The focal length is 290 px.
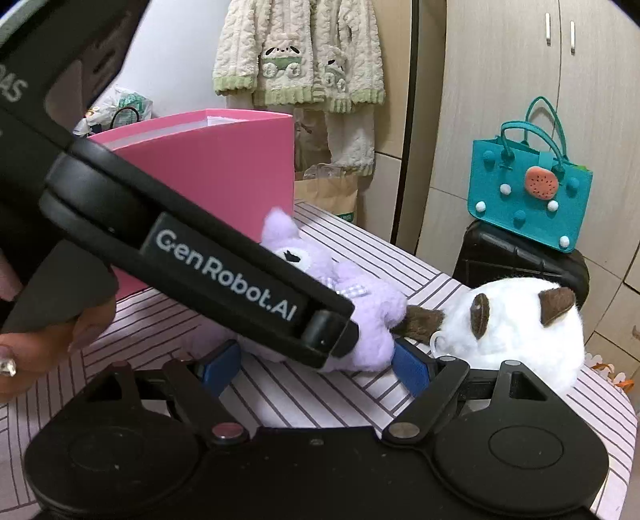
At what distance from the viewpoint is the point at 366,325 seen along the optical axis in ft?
0.451

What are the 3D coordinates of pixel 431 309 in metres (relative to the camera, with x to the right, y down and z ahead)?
(0.083, 0.022, 0.201)

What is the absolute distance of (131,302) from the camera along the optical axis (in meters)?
0.193

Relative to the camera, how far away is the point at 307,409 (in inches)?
5.45

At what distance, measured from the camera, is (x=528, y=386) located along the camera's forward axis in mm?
70

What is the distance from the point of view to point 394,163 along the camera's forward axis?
1063 mm

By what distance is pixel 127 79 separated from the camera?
0.893 meters

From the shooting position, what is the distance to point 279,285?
68mm

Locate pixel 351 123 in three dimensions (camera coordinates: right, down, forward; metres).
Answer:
(0.134, -0.575, 0.999)

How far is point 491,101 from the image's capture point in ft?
1.976

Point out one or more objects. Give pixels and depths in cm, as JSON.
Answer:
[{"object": "purple plush", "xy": [372, 316], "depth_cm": 14.0}, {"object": "white plush", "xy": [520, 332], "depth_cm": 10.1}]

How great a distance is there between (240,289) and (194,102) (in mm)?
1486

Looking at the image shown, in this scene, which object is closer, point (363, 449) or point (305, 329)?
point (363, 449)

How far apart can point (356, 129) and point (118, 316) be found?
1.064 meters

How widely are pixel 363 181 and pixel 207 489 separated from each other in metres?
1.258

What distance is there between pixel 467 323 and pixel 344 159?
3.553ft

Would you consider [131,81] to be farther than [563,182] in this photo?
Yes
